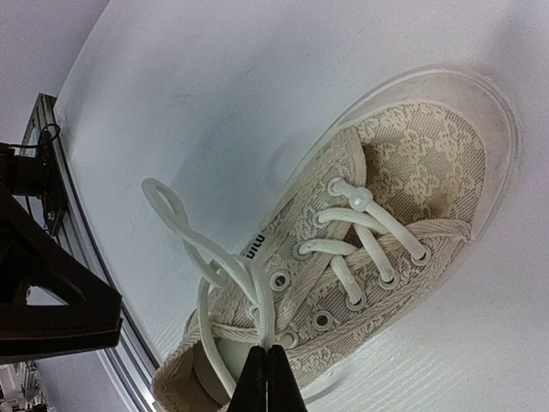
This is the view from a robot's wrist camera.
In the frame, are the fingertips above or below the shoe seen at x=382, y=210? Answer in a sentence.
In the frame, the fingertips are below the shoe seen at x=382, y=210.

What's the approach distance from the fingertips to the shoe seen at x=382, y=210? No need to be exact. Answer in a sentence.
Along the tool axis, the shoe seen at x=382, y=210 sits beyond the tool tip by 4 centimeters.

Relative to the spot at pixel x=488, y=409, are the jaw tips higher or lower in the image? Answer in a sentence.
In the image, the jaw tips appear higher than the spot at pixel x=488, y=409.

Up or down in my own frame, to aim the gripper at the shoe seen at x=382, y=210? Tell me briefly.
Shift up.

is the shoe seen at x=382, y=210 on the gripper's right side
Yes

